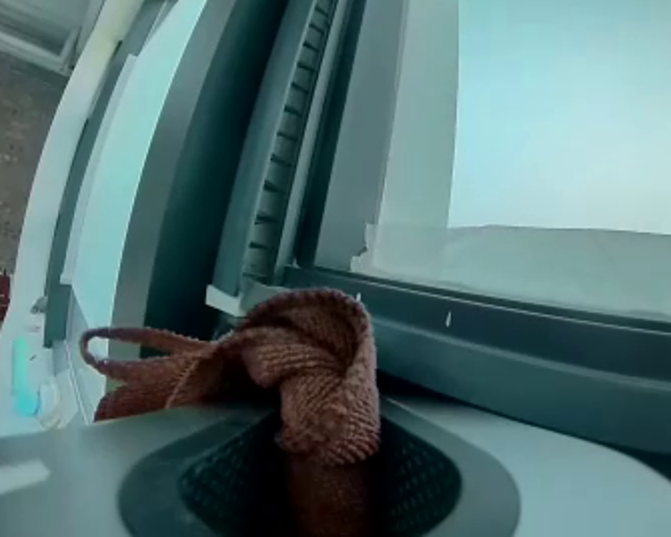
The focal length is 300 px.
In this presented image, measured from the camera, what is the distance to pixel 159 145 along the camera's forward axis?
0.171 meters

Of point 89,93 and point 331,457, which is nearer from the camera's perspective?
point 331,457

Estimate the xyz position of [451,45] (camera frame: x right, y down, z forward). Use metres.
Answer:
(0.083, -0.155, 0.172)

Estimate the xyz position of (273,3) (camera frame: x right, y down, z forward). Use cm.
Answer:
(-4.1, -17.4, 15.4)

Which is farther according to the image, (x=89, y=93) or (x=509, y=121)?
(x=89, y=93)

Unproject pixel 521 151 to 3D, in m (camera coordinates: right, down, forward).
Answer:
(0.103, -0.062, 0.144)

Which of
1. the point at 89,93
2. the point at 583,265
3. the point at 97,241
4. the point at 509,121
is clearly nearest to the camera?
the point at 583,265

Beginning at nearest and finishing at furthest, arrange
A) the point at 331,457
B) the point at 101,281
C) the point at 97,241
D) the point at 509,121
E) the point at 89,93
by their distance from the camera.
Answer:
the point at 331,457
the point at 509,121
the point at 101,281
the point at 97,241
the point at 89,93

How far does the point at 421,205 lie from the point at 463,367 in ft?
0.399

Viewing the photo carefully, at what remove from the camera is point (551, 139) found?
13.3 centimetres

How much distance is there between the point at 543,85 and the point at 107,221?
1.101 m

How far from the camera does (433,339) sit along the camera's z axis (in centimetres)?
8.6

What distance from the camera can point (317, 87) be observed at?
151mm

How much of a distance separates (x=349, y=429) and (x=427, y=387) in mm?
25

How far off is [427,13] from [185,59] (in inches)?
7.53

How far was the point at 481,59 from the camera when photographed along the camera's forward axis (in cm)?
15.9

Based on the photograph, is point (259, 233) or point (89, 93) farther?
point (89, 93)

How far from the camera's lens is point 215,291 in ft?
0.490

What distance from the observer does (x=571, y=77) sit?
0.409 ft

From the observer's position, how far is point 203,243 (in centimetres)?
15.5

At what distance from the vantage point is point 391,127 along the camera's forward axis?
196 mm

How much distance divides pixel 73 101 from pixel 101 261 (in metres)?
1.991
